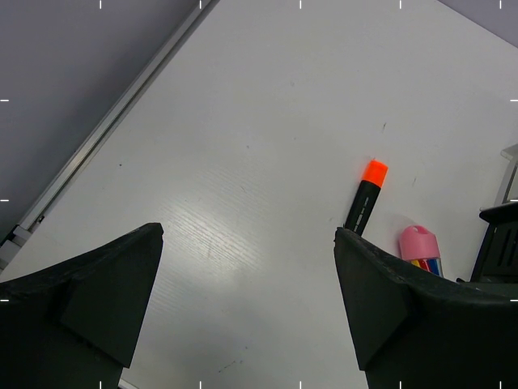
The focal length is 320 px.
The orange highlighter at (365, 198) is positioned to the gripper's right.
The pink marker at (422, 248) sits 29.9 centimetres from the gripper's fingertips.
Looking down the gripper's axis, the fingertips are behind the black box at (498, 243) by 12.4 centimetres.
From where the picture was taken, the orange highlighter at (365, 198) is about 40.0 centimetres away.
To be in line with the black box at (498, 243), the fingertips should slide 30.3 centimetres right.
